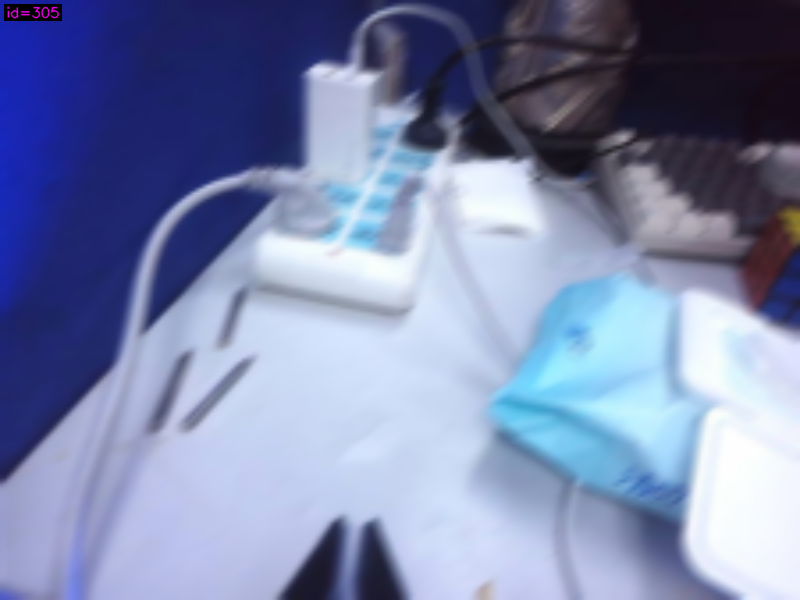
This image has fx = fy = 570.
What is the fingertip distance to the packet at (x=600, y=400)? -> I'd put it at 163 mm.
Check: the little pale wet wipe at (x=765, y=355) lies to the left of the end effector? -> no
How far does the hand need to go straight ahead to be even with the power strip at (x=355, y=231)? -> 263 mm ahead.
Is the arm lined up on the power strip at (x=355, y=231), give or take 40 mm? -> no
